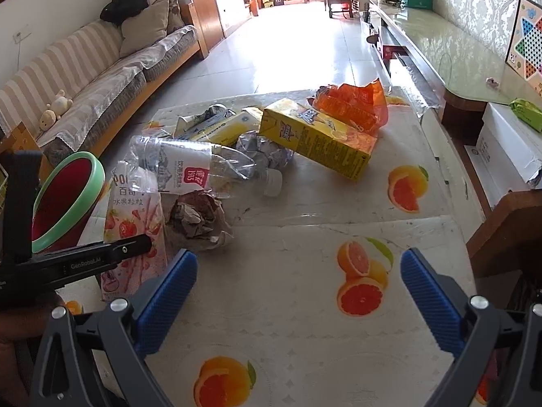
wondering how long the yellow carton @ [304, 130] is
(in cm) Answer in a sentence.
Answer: The estimated length of the yellow carton @ [304, 130] is 12.7 centimetres.
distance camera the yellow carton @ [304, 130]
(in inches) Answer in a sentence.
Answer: From the lens, the yellow carton @ [304, 130] is about 10.4 inches away.
